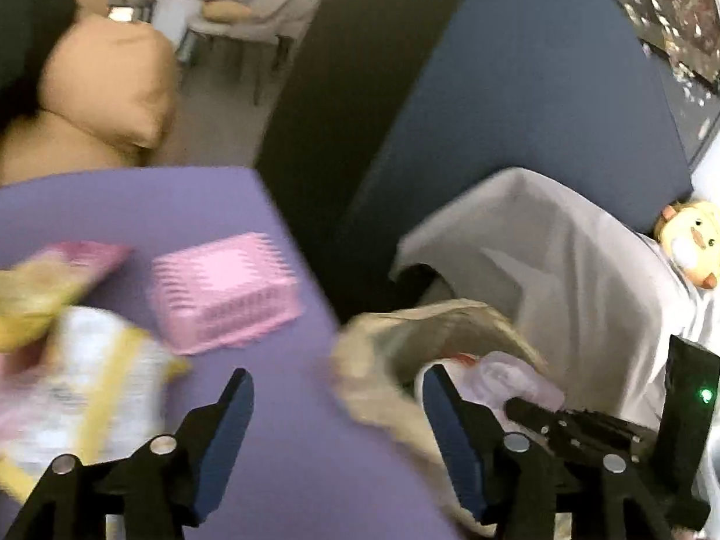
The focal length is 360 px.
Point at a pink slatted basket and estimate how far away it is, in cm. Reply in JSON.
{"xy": [224, 291], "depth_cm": 19.1}
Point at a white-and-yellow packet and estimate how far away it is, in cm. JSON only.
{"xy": [106, 382], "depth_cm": 13.5}
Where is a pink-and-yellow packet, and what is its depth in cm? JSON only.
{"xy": [50, 272], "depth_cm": 16.2}
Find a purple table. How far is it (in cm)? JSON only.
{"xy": [280, 500], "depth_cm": 15.6}
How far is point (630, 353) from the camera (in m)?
0.24
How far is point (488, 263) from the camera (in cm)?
40.0
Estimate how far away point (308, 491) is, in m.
0.16
